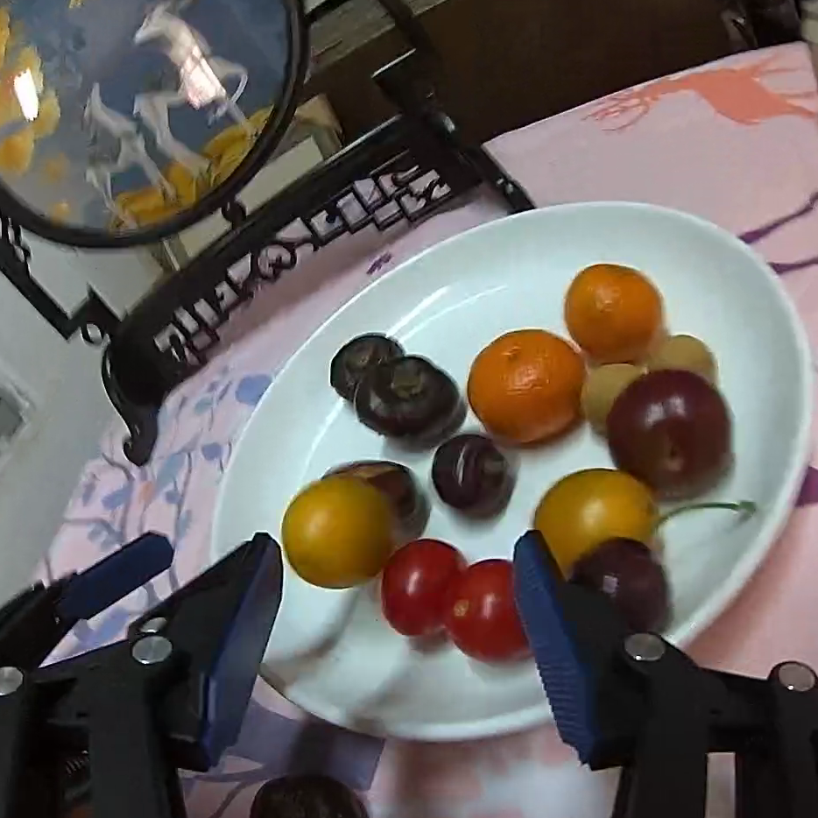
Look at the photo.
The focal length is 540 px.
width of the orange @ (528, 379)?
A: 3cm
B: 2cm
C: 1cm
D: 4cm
D
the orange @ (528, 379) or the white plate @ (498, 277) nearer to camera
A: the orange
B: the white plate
A
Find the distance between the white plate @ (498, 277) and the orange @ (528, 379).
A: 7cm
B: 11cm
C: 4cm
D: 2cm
B
